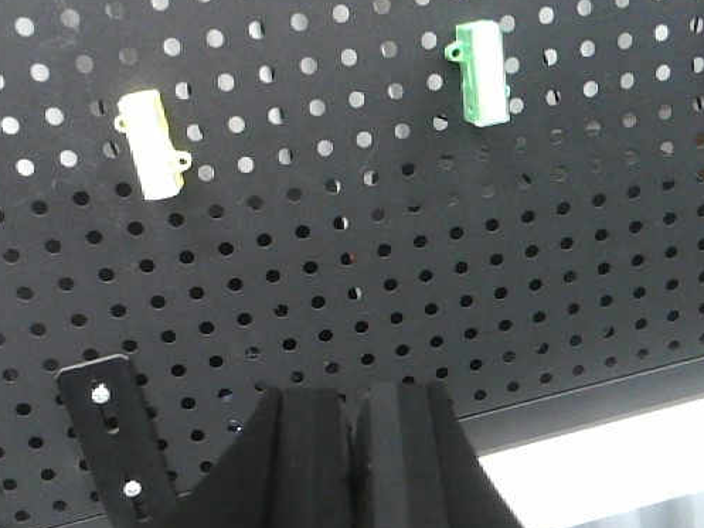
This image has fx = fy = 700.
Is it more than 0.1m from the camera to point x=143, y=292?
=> yes
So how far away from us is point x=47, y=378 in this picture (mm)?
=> 289mm
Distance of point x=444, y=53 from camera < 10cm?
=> no
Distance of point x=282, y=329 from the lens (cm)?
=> 29.8cm
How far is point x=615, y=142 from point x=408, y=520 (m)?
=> 0.254m
